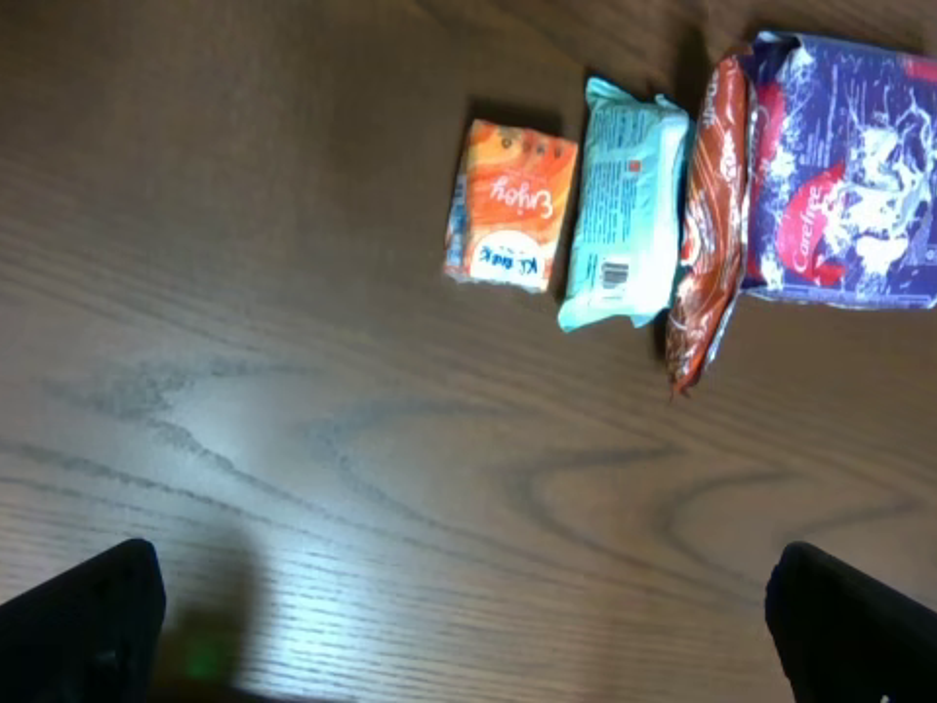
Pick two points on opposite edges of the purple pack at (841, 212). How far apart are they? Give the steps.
Physical size ≈ 12.6 cm
Opposite edges: (828, 303), (865, 46)
Apparent size = √((865 − 828)² + (303 − 46)²) = 260 px
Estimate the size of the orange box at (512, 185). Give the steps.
Physical size ≈ 7.3 cm
Opposite edges: (494, 281), (524, 129)
Apparent size = √((524 − 494)² + (281 − 129)²) = 155 px
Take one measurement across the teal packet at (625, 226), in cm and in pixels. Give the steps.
Physical size ≈ 10.5 cm
Opposite edges: (615, 315), (640, 102)
Apparent size = √((640 − 615)² + (315 − 102)²) = 214 px
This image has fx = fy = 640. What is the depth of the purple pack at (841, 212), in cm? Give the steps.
Distance = focal length × physical size ÷ apparent size = 640 × 12.6 ÷ 260 = 31.0 cm
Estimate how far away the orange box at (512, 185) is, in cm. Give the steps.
Distance = focal length × physical size ÷ apparent size = 640 × 7.3 ÷ 155 = 30.1 cm
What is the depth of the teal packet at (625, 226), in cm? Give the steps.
Distance = focal length × physical size ÷ apparent size = 640 × 10.5 ÷ 214 = 31.4 cm
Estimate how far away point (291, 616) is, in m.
0.344
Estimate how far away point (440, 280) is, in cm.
33.3
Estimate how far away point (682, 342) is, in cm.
32.4
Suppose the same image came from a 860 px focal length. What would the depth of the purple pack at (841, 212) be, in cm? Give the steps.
Distance = focal length × physical size ÷ apparent size = 860 × 12.6 ÷ 260 = 41.7 cm
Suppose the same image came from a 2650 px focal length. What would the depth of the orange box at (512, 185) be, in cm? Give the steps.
Distance = focal length × physical size ÷ apparent size = 2650 × 7.3 ÷ 155 = 124.8 cm
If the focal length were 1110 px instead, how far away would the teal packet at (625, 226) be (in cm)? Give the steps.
Distance = focal length × physical size ÷ apparent size = 1110 × 10.5 ÷ 214 = 54.5 cm
